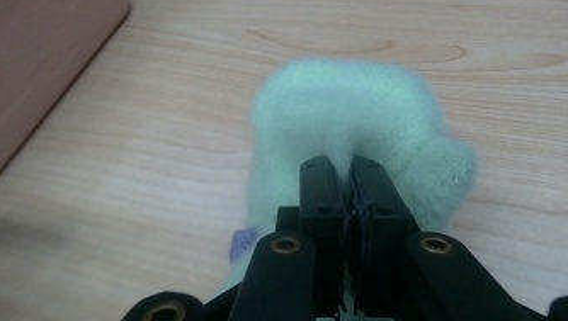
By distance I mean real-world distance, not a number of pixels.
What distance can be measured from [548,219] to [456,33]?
0.407 feet

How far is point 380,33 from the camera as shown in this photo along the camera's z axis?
232 mm

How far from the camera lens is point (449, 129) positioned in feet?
0.599

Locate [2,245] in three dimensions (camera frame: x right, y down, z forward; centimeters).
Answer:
(-14.4, 4.4, 19.4)

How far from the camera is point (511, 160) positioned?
6.59 inches

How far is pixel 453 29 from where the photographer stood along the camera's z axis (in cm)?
22.1

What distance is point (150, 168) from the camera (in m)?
0.204

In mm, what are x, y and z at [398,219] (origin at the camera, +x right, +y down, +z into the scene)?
(22, 12, 71)

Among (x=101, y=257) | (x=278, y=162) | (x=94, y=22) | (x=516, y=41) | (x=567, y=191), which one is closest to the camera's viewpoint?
(x=278, y=162)

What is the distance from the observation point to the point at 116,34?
11.05 inches

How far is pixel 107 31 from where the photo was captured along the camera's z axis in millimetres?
275

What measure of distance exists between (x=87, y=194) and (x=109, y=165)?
19 mm

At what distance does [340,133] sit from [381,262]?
0.123ft

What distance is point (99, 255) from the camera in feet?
0.594

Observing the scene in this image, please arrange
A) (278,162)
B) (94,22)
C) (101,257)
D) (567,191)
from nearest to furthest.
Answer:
(278,162) → (567,191) → (101,257) → (94,22)

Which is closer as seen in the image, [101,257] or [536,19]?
[101,257]

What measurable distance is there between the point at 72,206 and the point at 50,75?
0.303 feet

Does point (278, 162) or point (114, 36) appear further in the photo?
point (114, 36)

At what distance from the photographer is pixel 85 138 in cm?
22.6

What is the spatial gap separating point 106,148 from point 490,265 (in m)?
0.207

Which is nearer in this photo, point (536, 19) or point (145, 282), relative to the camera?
point (145, 282)

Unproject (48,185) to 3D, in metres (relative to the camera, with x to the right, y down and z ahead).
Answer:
(-0.131, 0.014, 0.211)

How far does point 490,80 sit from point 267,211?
0.150 m
